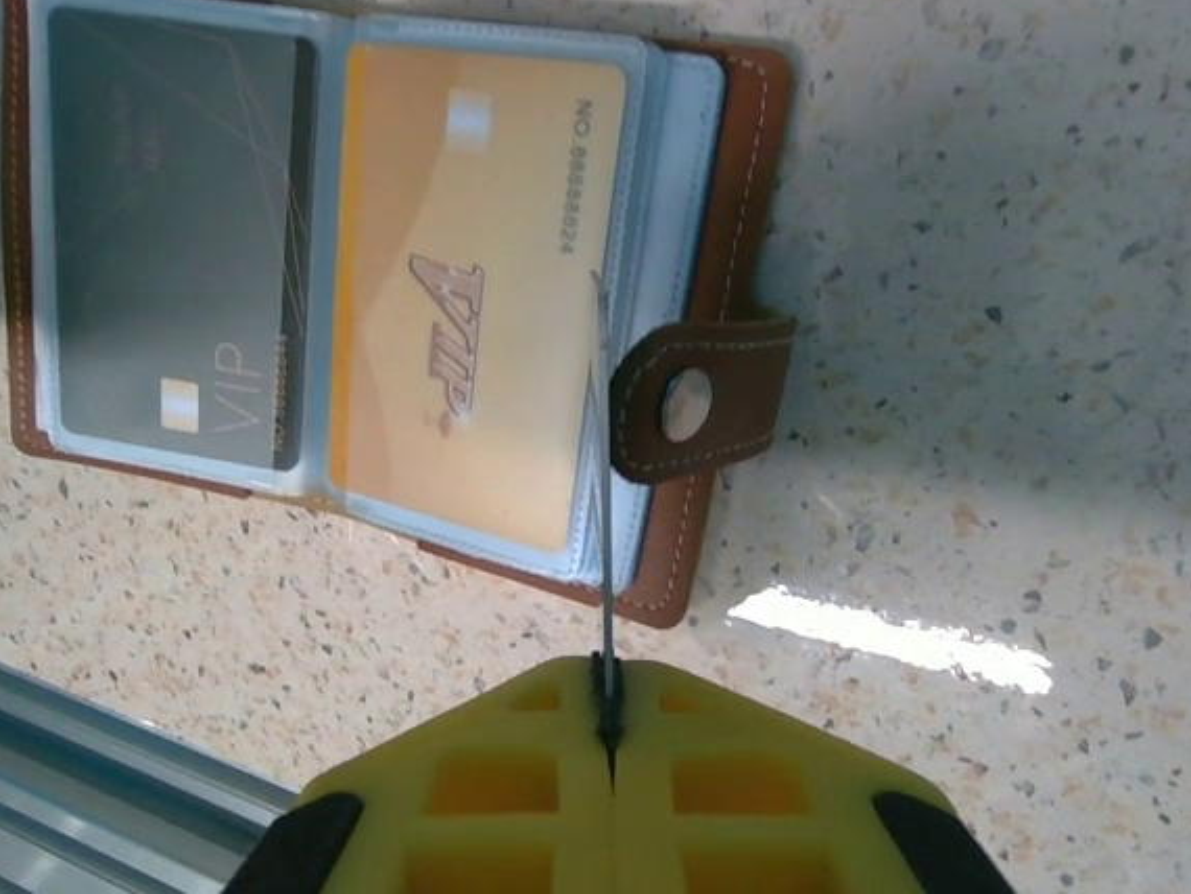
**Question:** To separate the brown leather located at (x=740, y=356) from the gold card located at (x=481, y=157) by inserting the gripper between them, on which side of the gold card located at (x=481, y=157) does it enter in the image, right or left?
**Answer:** right

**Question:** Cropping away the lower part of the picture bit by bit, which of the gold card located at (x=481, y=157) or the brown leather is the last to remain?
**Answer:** the gold card

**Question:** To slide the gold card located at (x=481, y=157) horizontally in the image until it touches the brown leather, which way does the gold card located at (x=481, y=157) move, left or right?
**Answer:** right

